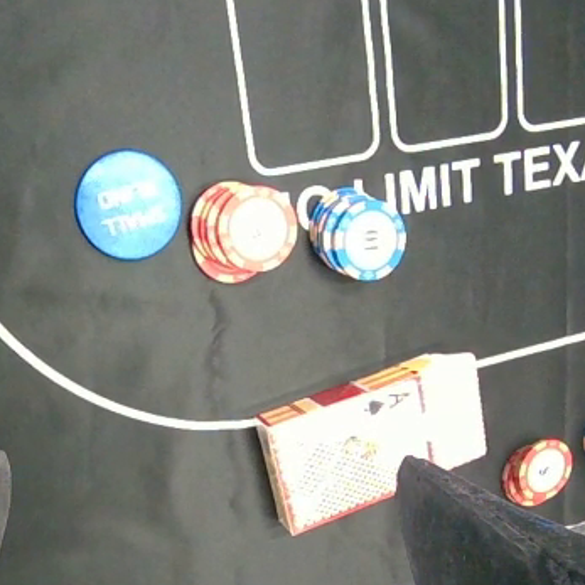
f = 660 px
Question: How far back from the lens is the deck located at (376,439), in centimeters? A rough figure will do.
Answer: 35 centimeters.

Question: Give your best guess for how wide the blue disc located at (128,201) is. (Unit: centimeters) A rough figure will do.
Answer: 5 centimeters.

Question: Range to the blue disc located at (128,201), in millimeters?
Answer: 303 millimeters.

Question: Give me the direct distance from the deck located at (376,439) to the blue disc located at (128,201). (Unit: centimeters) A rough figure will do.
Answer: 18 centimeters.

